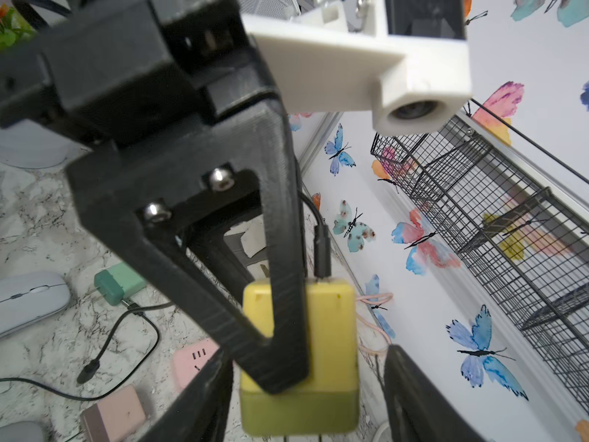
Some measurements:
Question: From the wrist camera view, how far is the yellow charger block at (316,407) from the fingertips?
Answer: 1.9 cm

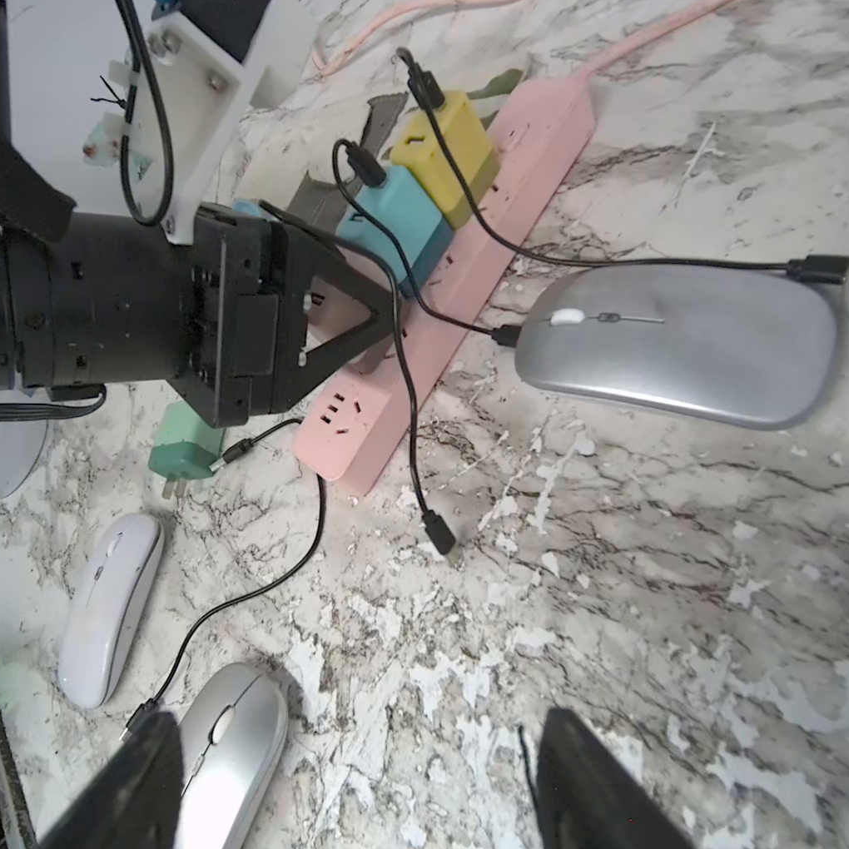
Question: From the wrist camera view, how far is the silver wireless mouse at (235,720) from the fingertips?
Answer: 18.3 cm

